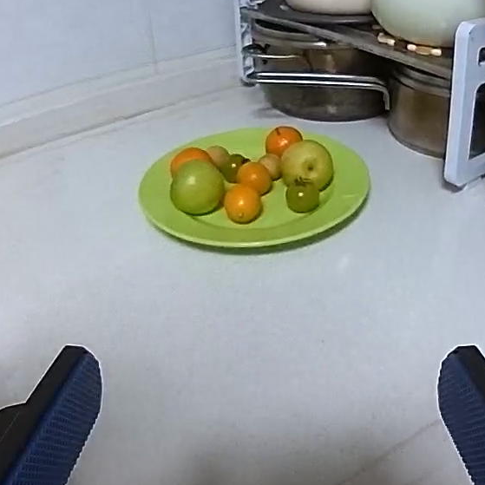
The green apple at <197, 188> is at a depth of 46.7 cm.
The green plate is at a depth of 45.7 cm.
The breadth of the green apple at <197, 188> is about 4.7 cm.
